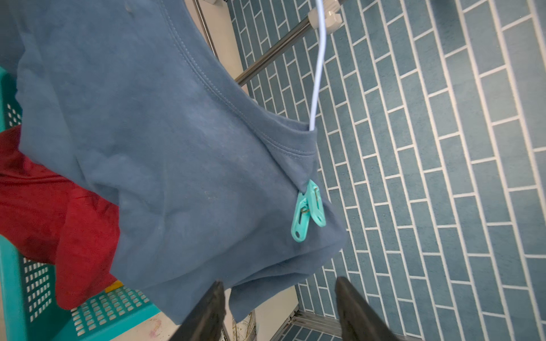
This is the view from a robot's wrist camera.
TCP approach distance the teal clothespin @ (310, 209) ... 6.3 cm
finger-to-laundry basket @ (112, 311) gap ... 34.1 cm
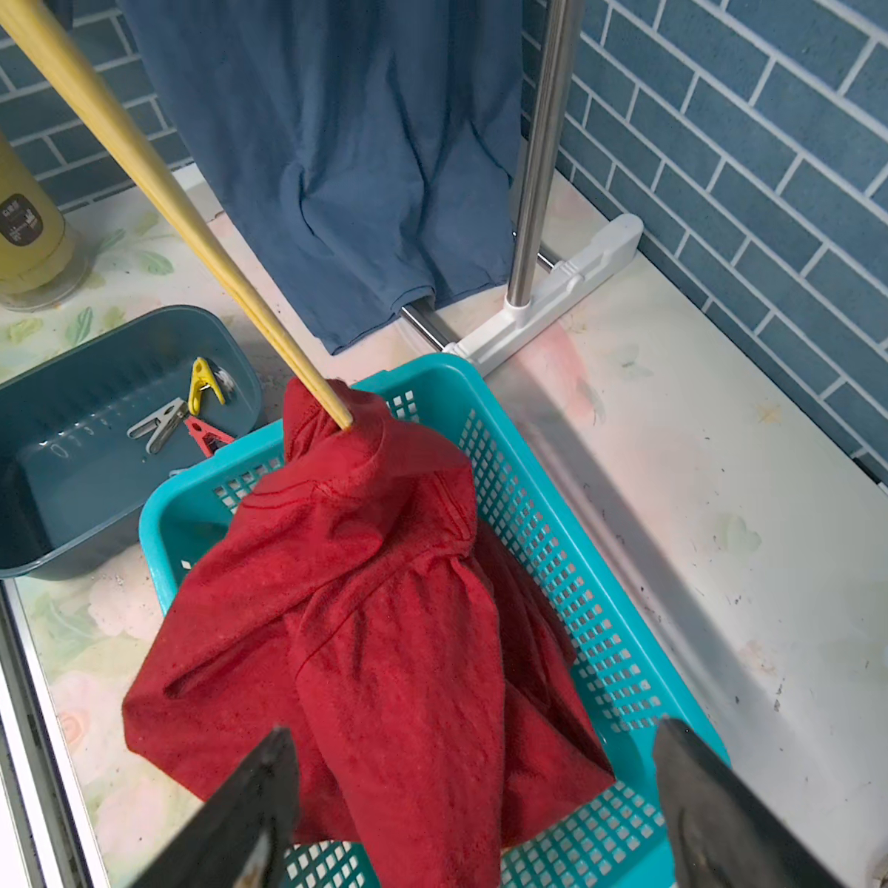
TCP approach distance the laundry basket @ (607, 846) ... 11.5 cm
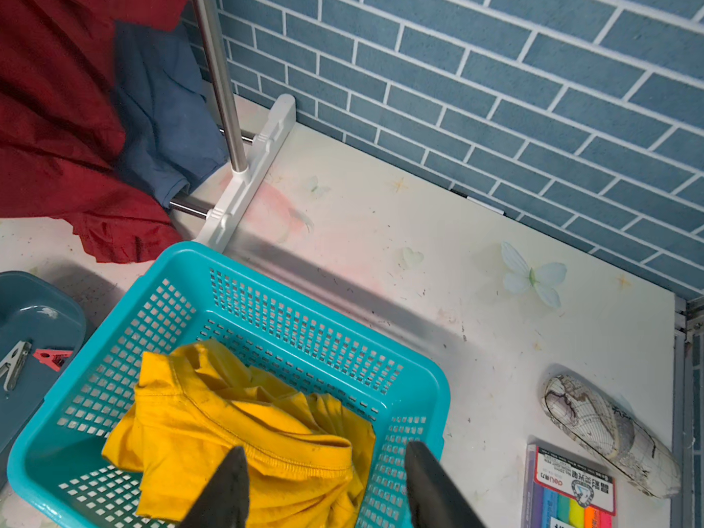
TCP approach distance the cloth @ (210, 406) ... 17.6 cm
